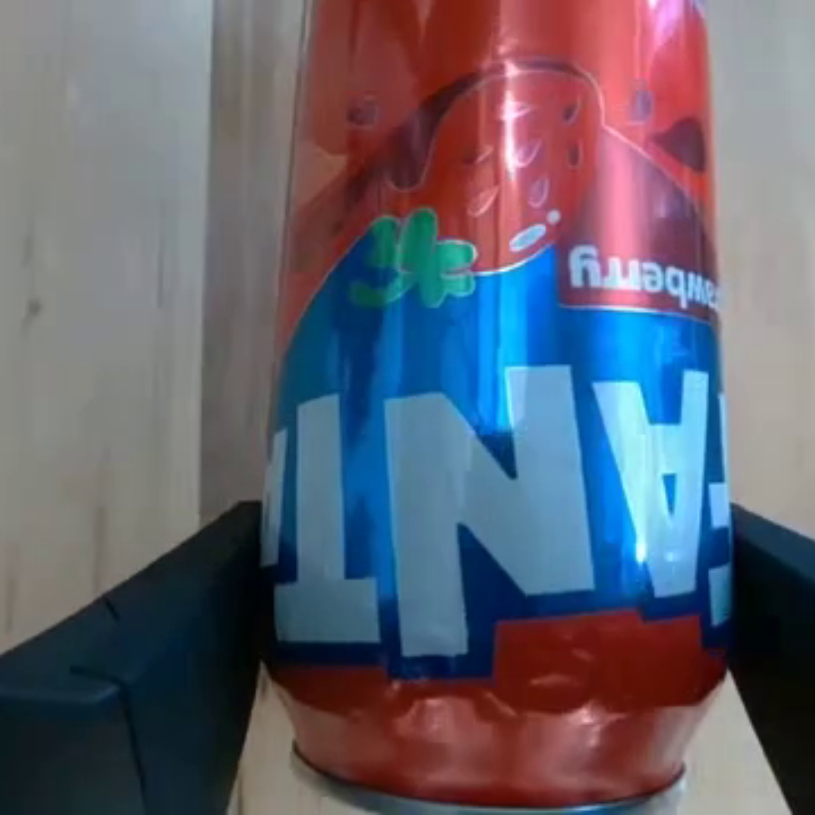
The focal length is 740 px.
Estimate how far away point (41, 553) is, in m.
0.123
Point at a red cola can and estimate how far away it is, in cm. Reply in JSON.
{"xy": [496, 499], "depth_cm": 7.6}
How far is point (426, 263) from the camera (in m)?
0.080
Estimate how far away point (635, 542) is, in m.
0.077
